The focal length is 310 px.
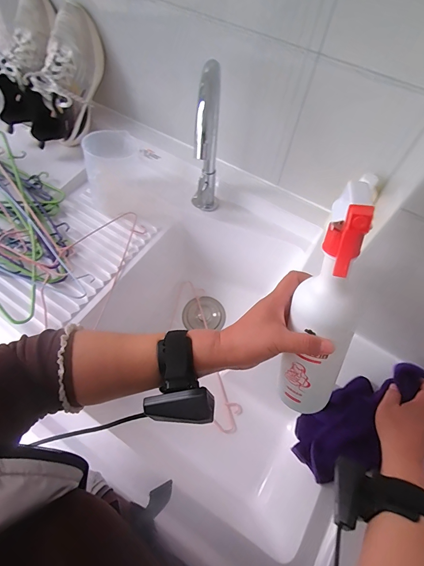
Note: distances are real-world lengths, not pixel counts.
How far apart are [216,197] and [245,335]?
45.1cm

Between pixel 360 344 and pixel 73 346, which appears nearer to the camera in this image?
pixel 73 346

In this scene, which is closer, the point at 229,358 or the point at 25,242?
the point at 229,358

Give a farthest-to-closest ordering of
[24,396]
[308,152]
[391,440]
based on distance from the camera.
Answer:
[308,152], [391,440], [24,396]

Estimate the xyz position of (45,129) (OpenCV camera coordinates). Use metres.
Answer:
(-0.400, -0.368, 0.733)

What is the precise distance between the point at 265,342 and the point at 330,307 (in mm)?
68

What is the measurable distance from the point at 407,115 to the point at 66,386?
582 millimetres

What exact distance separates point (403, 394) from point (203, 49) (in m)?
1.11

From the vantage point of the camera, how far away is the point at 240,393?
71.1cm

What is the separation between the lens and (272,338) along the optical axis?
29.7 centimetres

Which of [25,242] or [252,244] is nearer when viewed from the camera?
[25,242]

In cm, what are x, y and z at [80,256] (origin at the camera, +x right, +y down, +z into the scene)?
(-27.0, -5.4, 62.7)

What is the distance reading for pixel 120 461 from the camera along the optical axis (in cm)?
49.5

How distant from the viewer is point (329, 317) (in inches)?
11.55

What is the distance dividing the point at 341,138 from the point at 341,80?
97 mm

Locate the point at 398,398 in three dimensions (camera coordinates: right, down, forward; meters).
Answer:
(0.257, 0.160, 0.435)

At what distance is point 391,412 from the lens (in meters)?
0.42

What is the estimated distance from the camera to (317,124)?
0.55 meters

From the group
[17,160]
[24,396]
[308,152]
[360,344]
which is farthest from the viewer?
[17,160]

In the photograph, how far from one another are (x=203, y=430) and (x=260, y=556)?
0.748 ft

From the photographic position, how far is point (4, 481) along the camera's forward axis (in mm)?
172

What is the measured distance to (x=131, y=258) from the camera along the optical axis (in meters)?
0.65

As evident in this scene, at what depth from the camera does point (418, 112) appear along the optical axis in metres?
0.46
